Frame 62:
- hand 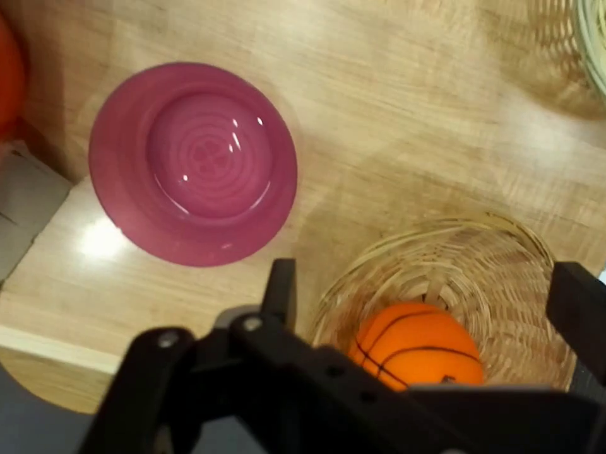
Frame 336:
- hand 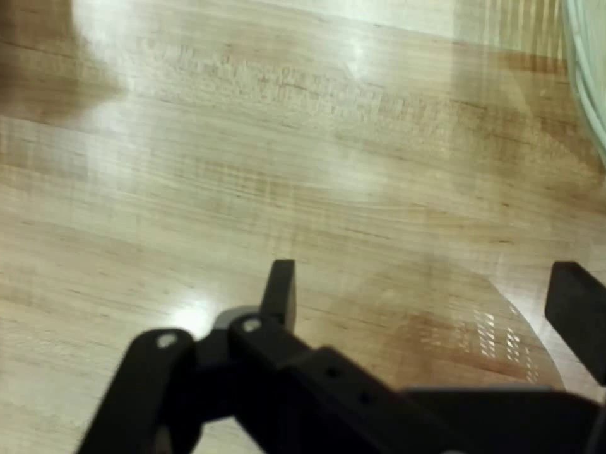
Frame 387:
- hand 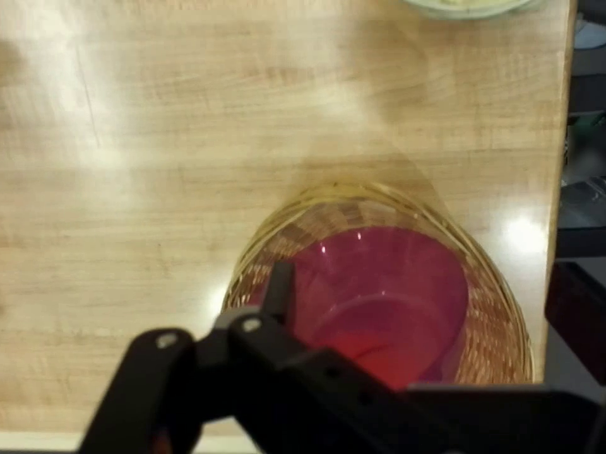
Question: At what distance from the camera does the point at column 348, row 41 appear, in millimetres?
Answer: The range from the camera to the point at column 348, row 41 is 266 mm.

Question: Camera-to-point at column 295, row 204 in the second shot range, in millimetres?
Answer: From the lens, the point at column 295, row 204 in the second shot is about 241 mm away.

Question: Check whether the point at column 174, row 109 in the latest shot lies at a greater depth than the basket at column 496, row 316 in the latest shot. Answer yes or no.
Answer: yes

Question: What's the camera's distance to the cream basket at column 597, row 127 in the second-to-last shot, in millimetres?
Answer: The distance between the lens and the cream basket at column 597, row 127 in the second-to-last shot is 153 mm.

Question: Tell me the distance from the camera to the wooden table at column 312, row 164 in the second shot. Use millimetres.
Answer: From where the picture was taken, the wooden table at column 312, row 164 in the second shot is about 235 mm away.

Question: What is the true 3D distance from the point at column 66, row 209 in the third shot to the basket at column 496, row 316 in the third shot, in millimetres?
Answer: A string stretched from the point at column 66, row 209 in the third shot to the basket at column 496, row 316 in the third shot would measure 287 mm.

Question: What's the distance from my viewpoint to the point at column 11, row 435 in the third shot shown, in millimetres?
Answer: As far as I can tell, the point at column 11, row 435 in the third shot shown is 408 mm from the camera.

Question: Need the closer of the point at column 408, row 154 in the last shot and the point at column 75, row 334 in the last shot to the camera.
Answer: Between the point at column 408, row 154 in the last shot and the point at column 75, row 334 in the last shot, the one more in the foreground is the point at column 408, row 154 in the last shot.

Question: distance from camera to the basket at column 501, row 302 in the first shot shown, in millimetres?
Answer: The estimated depth of the basket at column 501, row 302 in the first shot shown from the camera is 322 mm.

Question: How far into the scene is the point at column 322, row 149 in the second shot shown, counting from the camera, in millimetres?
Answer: The camera sees the point at column 322, row 149 in the second shot shown at a depth of 233 mm.

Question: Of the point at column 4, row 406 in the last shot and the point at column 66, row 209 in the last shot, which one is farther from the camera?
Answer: As for the point at column 66, row 209 in the last shot and the point at column 4, row 406 in the last shot, the farther away is the point at column 4, row 406 in the last shot.

